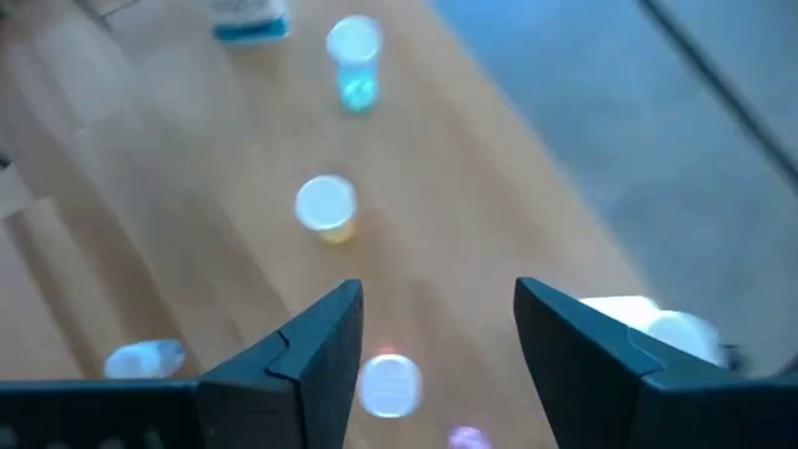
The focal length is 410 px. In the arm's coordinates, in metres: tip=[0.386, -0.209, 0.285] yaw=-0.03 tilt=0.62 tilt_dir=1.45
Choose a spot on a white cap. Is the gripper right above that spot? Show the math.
White cap: at (326, 207)
Where the gripper would land: (409, 313)
Offset right in the picture ~ -0.044 m
Offset up in the picture ~ 0.047 m
Picture right, in the arm's axes = (cos(yaw), sin(yaw)) = (cos(-0.03), sin(-0.03)) = (1.000, -0.030)
Picture up, in the arm's axes = (-sin(yaw), cos(yaw)) = (0.030, 1.000)
Move = offset right * picture right + offset up * picture up = -0.044 * (1.000, -0.030) + 0.047 * (0.030, 1.000) = (-0.043, 0.048) m
New position = tip + move = (0.386, -0.209) + (-0.043, 0.048) = (0.343, -0.161) m
Length of the move = sqrt((-0.043)**2 + 0.048**2) = 0.064 m
Lined up (within 0.02 m)? 0.064 >= 0.02, so no
